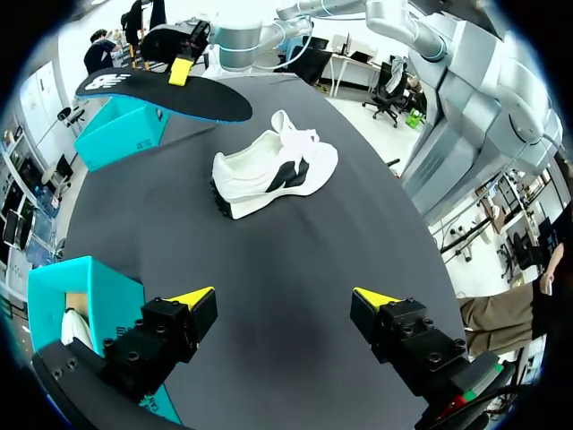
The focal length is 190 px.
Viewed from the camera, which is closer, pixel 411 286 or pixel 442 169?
pixel 411 286

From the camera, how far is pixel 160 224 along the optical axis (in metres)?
0.318

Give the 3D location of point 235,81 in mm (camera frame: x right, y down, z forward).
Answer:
(-249, -705, 751)

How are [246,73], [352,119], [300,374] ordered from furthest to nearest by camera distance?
[352,119] > [246,73] > [300,374]

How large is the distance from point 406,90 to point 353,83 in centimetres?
127.4

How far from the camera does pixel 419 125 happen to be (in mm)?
2702

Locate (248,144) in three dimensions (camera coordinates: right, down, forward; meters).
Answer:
(-0.096, -0.197, 0.465)

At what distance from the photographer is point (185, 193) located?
1.191ft

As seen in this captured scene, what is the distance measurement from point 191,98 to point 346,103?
3.068 meters

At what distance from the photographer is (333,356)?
23.8 cm

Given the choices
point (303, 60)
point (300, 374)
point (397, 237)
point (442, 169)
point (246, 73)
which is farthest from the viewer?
point (303, 60)

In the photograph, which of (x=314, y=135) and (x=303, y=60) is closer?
(x=314, y=135)

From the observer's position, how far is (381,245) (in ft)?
1.164

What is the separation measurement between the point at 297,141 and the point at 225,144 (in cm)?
23.7

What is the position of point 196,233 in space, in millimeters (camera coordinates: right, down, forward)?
(-162, 25, 321)

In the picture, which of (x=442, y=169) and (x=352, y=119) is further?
(x=352, y=119)

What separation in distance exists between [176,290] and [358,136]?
660 mm

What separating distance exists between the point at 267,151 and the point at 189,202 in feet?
0.615

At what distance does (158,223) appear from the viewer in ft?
1.046

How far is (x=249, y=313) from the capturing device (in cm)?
26.5

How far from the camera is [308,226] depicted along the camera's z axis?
1.175 feet

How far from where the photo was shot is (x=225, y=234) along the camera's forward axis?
0.329 metres

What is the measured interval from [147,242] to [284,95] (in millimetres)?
736
